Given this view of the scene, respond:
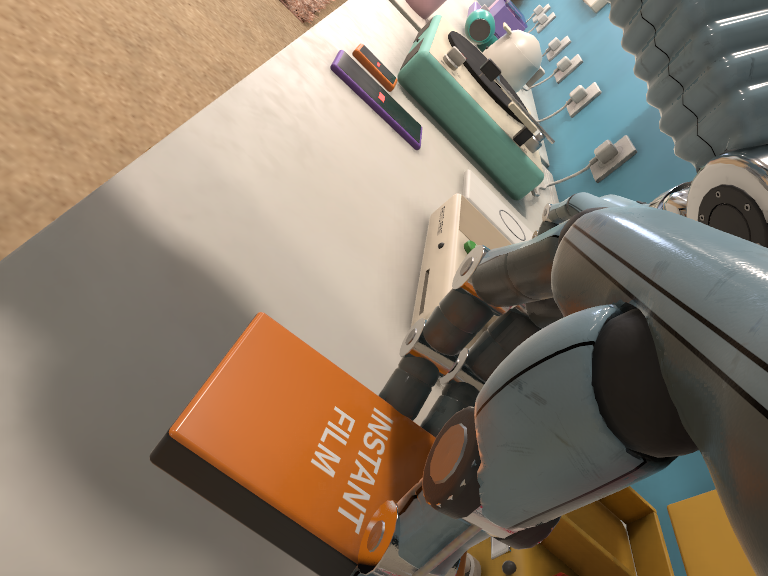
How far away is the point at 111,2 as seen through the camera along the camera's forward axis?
203.2 cm

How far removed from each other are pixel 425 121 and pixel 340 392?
0.74 meters

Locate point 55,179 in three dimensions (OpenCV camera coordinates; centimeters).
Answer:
(-71.7, -23.7, 140.8)

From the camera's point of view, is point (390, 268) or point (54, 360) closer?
point (54, 360)

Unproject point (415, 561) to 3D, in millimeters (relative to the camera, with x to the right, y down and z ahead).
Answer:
(7, 62, 147)

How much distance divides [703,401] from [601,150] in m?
1.15

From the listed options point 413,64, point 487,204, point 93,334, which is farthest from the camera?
point 413,64

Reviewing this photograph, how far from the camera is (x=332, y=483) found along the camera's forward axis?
0.18 metres

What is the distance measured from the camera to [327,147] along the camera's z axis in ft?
1.97

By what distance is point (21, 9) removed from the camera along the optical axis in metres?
1.68

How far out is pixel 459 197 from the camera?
0.65m

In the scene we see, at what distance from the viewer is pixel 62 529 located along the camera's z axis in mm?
231

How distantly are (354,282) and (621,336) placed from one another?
0.39 metres

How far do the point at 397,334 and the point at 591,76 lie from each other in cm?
133.4

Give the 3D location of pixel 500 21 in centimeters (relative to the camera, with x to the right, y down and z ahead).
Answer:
(32.7, -74.7, 180.9)

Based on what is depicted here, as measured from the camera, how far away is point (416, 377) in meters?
0.22

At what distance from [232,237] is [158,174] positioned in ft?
0.19

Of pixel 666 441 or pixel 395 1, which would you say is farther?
pixel 395 1

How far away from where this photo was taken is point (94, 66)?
176.2cm

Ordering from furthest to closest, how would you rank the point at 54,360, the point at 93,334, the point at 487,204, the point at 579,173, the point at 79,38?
the point at 79,38
the point at 579,173
the point at 487,204
the point at 93,334
the point at 54,360

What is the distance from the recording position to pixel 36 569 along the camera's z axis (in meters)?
0.22

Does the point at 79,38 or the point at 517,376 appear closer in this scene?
the point at 517,376

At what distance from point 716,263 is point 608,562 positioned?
0.28 meters
